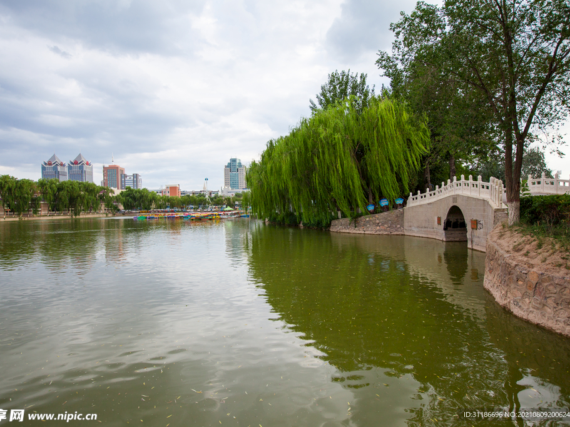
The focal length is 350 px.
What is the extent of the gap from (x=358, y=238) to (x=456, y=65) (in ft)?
43.5

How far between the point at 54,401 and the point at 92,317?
125 inches

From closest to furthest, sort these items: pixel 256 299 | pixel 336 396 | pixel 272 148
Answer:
pixel 336 396, pixel 256 299, pixel 272 148

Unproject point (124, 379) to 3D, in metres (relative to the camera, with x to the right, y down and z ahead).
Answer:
(-2.09, 2.17, 4.55)

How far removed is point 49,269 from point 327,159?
1670 centimetres

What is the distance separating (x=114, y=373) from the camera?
4722 millimetres

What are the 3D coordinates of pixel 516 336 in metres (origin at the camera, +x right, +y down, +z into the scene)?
(3.87, 2.06, 5.82)

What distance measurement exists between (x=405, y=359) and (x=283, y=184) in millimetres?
23182

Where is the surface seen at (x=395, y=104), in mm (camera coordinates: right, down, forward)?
(7219, -7171, 22835)

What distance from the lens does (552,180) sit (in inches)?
560

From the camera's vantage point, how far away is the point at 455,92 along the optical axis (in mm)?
11509

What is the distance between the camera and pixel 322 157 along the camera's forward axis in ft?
78.3

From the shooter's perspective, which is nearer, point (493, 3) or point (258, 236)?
point (493, 3)

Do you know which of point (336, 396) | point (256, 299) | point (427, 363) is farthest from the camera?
point (256, 299)

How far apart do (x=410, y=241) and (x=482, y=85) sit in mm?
11577

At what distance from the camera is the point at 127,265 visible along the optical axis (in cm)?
1336

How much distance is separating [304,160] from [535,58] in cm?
1626

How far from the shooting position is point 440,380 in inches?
176

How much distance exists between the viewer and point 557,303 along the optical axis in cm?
579

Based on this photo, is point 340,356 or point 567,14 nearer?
point 340,356

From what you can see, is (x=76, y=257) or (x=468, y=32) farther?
(x=76, y=257)

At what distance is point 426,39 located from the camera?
11.3m

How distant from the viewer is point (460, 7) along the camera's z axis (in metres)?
10.0
